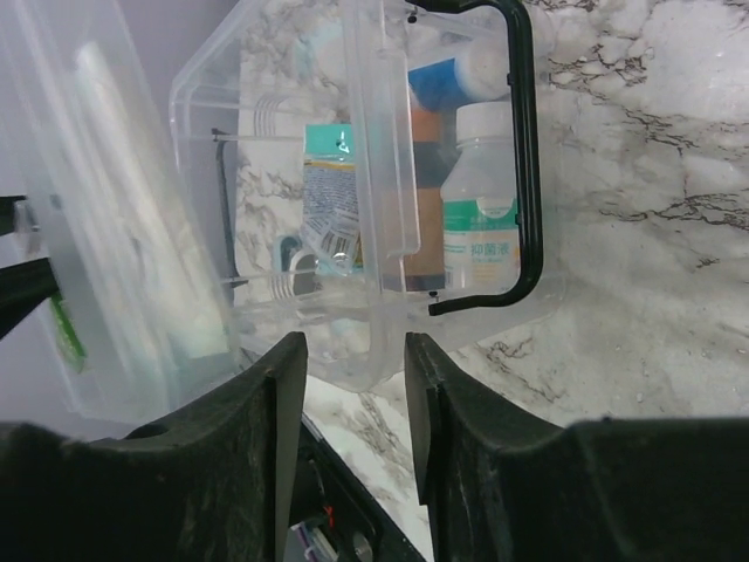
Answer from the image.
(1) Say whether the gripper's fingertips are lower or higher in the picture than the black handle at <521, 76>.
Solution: Lower
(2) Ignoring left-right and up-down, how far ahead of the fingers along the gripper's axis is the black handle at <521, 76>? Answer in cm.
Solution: Around 6.7 cm
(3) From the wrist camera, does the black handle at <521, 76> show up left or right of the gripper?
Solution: Right
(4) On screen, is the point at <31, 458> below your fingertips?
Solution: Yes
